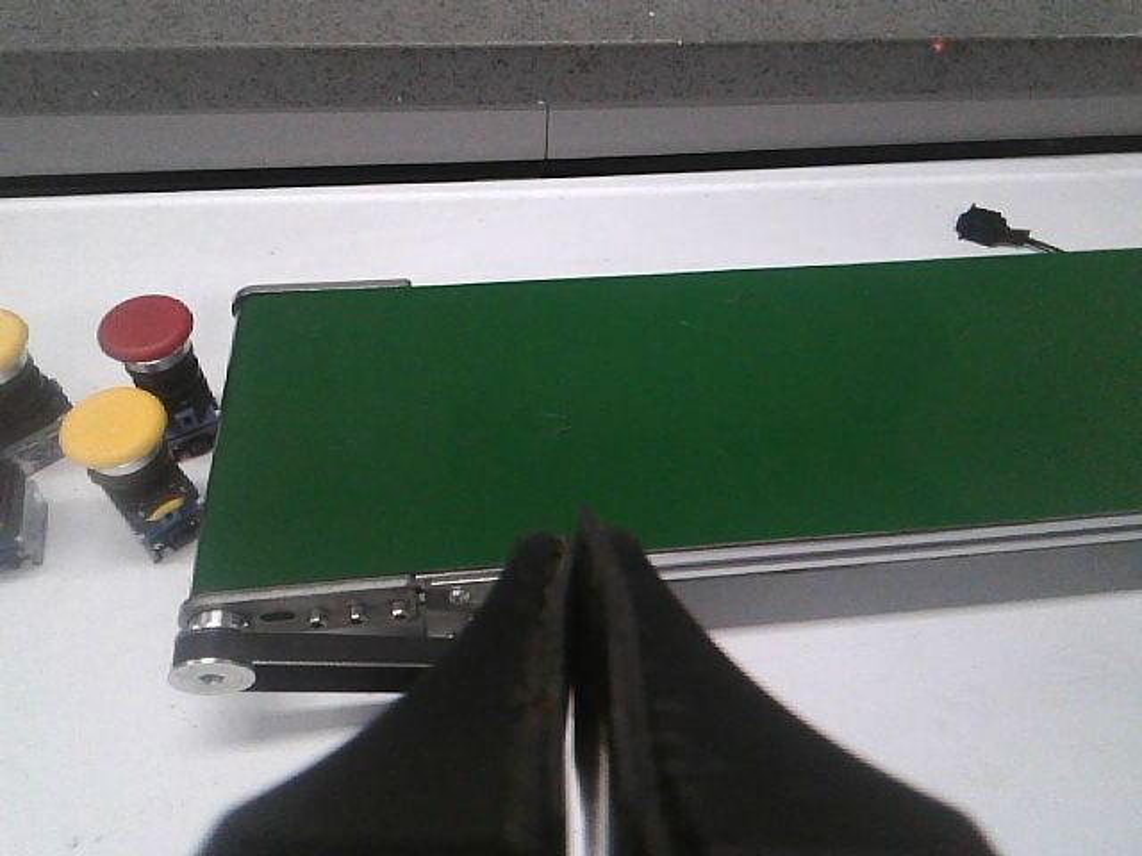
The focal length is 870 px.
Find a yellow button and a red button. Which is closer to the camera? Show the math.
Yellow button: pixel (113, 428), depth ≈ 34.2 cm
Red button: pixel (145, 329), depth ≈ 37.7 cm
Comparison: 34.2 < 37.7
Answer: yellow button
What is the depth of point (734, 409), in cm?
37.0
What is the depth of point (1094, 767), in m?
0.348
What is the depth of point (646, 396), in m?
0.373
